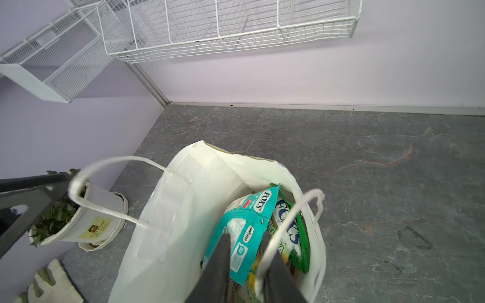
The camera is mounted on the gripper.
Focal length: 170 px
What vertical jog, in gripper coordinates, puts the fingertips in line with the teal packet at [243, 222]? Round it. down 12cm
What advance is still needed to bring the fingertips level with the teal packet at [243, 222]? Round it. 11cm
